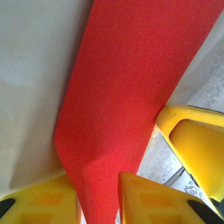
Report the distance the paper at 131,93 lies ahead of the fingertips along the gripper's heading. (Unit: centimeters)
1.7cm.
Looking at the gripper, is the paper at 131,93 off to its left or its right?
Right.
